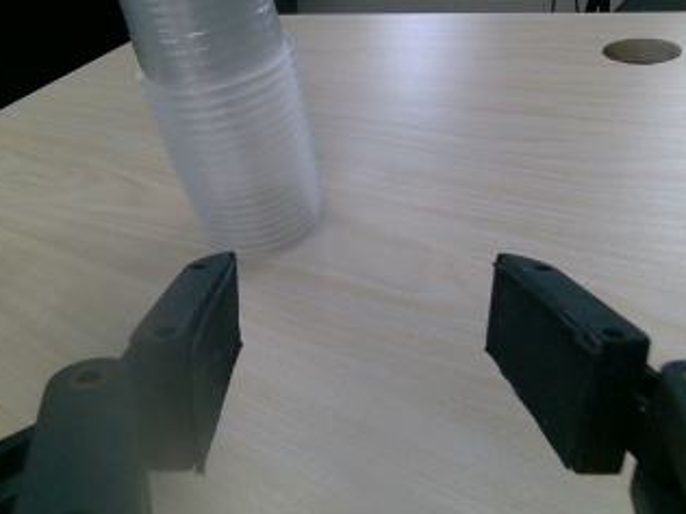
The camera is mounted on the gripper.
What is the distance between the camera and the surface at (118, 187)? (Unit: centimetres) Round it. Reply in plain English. That's 32 centimetres.
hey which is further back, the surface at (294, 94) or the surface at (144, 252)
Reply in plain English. It's the surface at (144, 252).
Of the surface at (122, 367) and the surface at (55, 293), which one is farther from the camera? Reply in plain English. The surface at (55, 293) is the farther one.
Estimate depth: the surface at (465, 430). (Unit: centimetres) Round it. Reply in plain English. It's roughly 16 centimetres from the lens.
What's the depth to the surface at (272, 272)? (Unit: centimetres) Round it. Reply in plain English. Approximately 23 centimetres.
